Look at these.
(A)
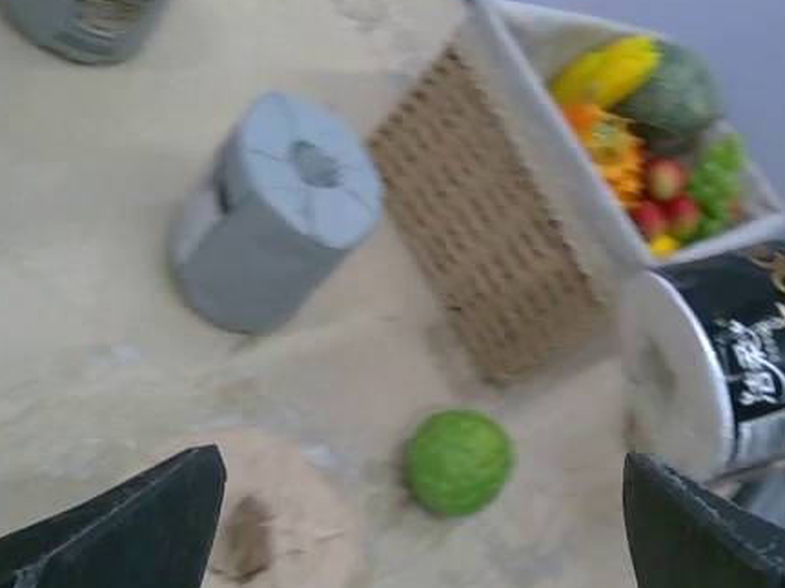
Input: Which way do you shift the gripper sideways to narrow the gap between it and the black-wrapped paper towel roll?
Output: right
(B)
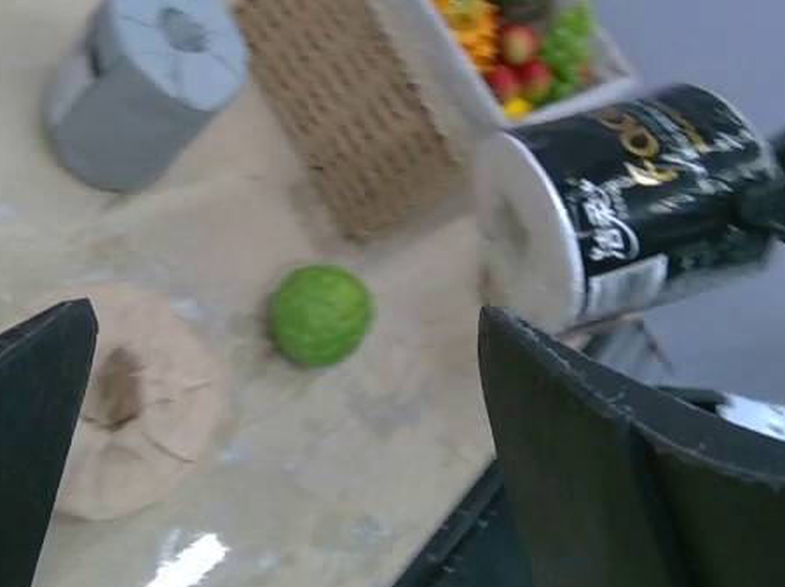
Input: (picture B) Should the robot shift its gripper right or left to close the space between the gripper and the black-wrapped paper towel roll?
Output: right
